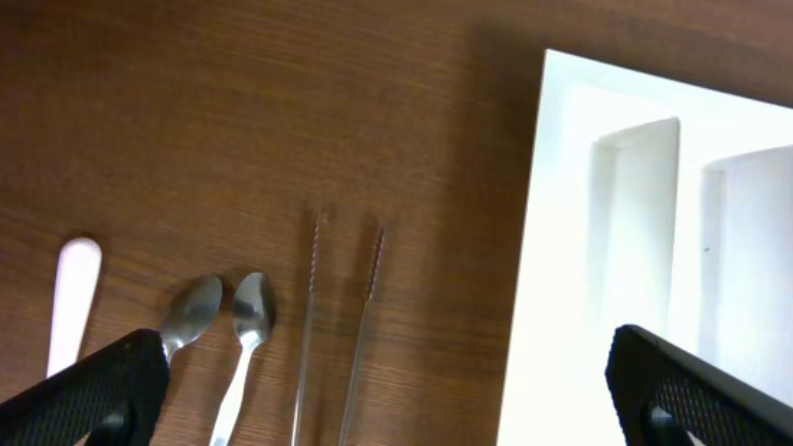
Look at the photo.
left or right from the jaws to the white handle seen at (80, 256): Left.
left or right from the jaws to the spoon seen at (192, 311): Left.
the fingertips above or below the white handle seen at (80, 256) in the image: Below.
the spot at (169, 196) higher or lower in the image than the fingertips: Higher.
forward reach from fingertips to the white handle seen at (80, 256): 15.4 centimeters.
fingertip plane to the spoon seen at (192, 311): 13.8 centimeters.
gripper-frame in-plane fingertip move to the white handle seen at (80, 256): 18.1 centimeters to the left; 8.3 centimeters down.
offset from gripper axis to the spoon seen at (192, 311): 11.3 centimeters to the left; 10.9 centimeters down.
